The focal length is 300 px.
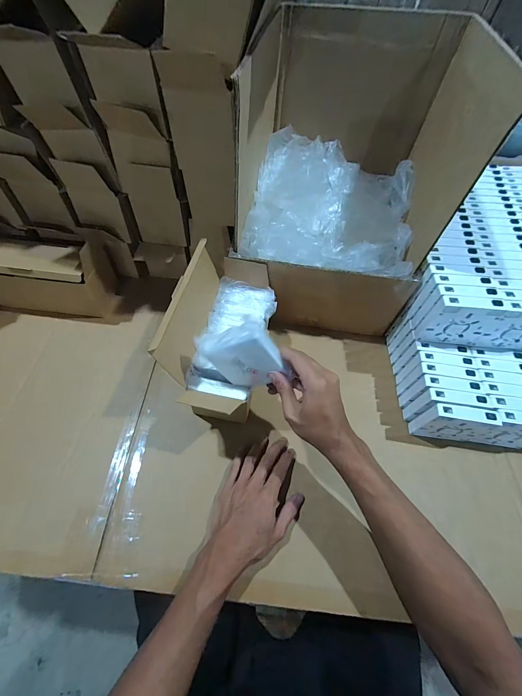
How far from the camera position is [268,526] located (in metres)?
0.37

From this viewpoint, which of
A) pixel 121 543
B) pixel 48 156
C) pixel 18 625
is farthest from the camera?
pixel 18 625

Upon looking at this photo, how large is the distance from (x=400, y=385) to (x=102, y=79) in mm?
624

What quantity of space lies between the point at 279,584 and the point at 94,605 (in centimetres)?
86.6

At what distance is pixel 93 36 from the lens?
1.103ft

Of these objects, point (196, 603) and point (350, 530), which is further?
point (350, 530)

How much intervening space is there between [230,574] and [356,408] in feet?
1.02

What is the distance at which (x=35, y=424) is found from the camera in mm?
461

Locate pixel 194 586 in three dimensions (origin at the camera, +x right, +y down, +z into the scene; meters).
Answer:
(-0.079, 0.277, 0.334)

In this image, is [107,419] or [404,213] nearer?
[107,419]

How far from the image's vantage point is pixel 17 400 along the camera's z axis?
18.74 inches

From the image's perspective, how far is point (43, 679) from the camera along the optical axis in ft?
2.52

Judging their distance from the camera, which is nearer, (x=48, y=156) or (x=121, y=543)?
(x=121, y=543)

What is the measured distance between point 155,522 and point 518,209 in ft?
2.56

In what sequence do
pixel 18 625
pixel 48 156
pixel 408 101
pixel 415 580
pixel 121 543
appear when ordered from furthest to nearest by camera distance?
1. pixel 18 625
2. pixel 408 101
3. pixel 48 156
4. pixel 121 543
5. pixel 415 580

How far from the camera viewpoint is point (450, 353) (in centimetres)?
49.0

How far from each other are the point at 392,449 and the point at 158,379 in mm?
408

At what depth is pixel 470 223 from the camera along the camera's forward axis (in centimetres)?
53.0

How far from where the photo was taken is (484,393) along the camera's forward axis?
45.5cm

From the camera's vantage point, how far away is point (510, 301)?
43.8 cm

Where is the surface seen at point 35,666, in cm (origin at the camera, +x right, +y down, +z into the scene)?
(-63.6, 89.7, 77.8)

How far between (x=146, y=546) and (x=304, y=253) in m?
0.48

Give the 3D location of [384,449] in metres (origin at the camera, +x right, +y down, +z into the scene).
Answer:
(0.194, 0.163, 0.484)
